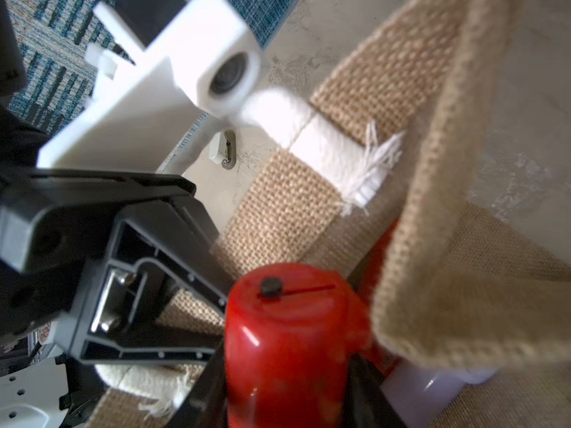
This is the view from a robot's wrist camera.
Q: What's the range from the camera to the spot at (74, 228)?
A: That's 0.074 metres.
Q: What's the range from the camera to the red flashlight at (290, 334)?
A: That's 0.062 metres.
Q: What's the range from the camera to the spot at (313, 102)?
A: That's 0.073 metres.
